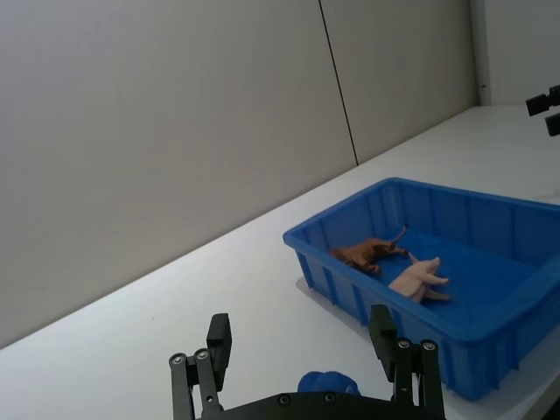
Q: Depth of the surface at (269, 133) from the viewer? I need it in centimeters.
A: I'd say 64.5 cm.
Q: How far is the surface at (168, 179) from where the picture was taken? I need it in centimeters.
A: The camera is 56.5 cm from the surface at (168, 179).
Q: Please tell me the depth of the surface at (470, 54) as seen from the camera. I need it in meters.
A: I'd say 0.874 m.
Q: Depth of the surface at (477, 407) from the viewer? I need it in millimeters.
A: 237 mm, roughly.
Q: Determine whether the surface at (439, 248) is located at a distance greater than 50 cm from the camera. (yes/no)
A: No
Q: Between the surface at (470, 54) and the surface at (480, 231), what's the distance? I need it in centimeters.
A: Best guess: 71.2 cm.
